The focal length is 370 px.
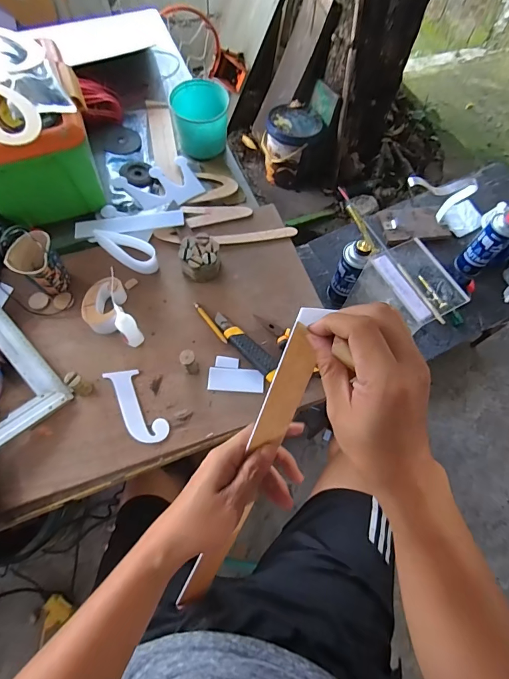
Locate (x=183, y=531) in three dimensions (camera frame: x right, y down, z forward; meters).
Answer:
(-0.062, 0.166, 0.325)

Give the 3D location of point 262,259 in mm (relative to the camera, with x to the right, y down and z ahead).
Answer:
(15, -156, 733)

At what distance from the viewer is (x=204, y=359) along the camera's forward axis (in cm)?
64.2

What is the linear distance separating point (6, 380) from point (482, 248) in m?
1.005

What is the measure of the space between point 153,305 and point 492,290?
2.716 feet

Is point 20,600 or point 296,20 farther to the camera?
point 296,20

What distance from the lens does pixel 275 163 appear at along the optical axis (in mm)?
1542

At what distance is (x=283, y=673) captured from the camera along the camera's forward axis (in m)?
0.415

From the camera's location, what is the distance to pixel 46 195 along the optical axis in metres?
0.701

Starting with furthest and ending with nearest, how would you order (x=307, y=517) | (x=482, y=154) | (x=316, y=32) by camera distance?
(x=482, y=154)
(x=316, y=32)
(x=307, y=517)

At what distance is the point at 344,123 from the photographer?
148.2cm

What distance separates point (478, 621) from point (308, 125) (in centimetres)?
158.3

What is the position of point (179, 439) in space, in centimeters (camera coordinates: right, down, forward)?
(-11.9, 15.7, 59.0)

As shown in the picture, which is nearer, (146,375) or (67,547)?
(146,375)

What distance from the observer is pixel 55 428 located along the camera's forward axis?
584 mm

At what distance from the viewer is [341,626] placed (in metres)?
0.468

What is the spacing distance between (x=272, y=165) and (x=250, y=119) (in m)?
0.435

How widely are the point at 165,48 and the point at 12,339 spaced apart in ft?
2.860

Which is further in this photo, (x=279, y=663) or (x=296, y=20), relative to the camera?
(x=296, y=20)

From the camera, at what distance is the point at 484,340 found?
4.765 feet

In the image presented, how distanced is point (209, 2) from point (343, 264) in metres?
1.667

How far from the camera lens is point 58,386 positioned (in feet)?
1.969

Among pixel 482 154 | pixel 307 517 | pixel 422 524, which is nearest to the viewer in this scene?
pixel 422 524
